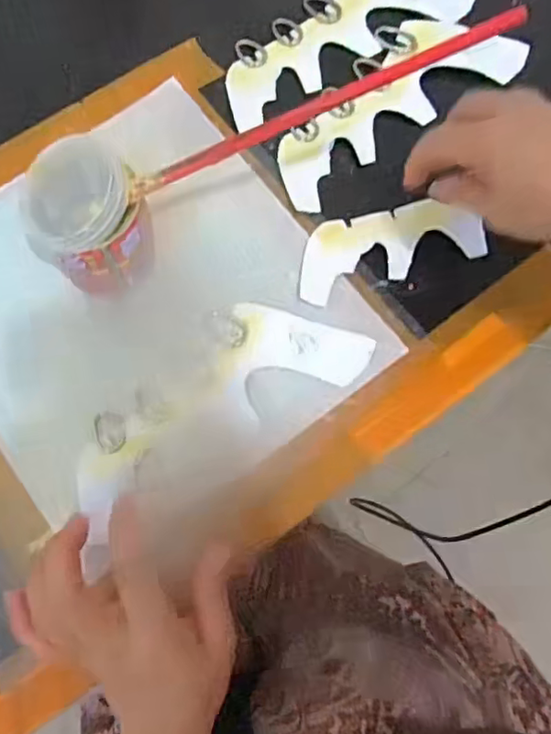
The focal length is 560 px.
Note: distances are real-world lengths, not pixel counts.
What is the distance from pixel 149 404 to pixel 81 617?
14.5 cm

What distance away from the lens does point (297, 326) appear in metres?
0.39

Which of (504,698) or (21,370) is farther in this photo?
(504,698)

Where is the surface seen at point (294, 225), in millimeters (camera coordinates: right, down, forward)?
(9, -98, 410)

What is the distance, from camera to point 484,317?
1.341 ft

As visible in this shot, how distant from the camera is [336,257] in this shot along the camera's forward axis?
0.41m

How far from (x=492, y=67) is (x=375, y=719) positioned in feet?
1.60

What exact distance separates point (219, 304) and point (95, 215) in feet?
0.36

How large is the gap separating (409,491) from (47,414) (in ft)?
2.80

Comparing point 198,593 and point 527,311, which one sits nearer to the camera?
point 198,593

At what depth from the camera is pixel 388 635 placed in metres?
0.42

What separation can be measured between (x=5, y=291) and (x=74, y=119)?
0.484 ft

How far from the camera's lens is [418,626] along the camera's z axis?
0.43 m

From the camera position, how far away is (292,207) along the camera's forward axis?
416 mm

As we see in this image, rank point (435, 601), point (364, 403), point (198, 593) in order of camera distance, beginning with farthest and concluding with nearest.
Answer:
point (435, 601) → point (364, 403) → point (198, 593)

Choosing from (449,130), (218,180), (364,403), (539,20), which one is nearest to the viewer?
(449,130)

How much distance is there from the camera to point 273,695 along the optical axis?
40.7cm

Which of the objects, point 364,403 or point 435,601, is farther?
point 435,601

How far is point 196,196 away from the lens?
1.351 ft

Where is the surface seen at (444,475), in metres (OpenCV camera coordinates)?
(0.301, 0.207, 1.074)

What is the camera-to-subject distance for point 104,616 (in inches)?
10.36

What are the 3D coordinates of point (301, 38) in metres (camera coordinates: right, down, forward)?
(0.014, -0.256, 0.466)

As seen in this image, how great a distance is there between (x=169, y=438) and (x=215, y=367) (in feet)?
0.19
